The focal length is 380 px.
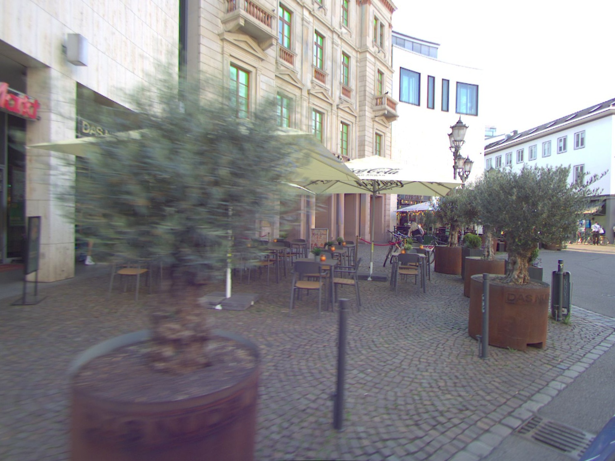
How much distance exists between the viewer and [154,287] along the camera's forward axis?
7647mm

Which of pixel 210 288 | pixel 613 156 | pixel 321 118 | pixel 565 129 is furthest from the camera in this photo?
pixel 565 129

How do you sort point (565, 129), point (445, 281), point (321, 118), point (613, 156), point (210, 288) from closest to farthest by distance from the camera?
point (321, 118), point (210, 288), point (445, 281), point (613, 156), point (565, 129)

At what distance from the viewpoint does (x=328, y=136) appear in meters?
2.14

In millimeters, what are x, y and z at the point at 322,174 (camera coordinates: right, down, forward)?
(323, -1120, 7858)

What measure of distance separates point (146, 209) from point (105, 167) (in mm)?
283

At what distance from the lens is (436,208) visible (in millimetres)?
11271

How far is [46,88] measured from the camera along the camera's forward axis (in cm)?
176

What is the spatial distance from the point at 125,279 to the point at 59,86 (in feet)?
23.9

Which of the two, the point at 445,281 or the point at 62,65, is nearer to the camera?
the point at 62,65

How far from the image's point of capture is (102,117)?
1.85 meters

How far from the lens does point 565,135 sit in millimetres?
37518

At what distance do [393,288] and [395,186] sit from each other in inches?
157

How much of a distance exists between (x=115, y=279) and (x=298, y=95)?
8.08 m

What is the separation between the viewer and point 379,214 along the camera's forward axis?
26.4 m

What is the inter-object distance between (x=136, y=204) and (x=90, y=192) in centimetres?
19

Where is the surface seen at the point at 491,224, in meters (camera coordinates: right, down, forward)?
(2.40, -0.08, 4.88)

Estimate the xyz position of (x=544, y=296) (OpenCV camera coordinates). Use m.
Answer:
(4.89, 1.30, 7.69)

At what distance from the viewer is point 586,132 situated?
35070 millimetres

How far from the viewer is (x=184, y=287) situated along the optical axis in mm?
7328

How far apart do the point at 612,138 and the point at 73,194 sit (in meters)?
41.7

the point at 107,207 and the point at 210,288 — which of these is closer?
the point at 107,207

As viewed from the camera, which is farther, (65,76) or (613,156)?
(613,156)
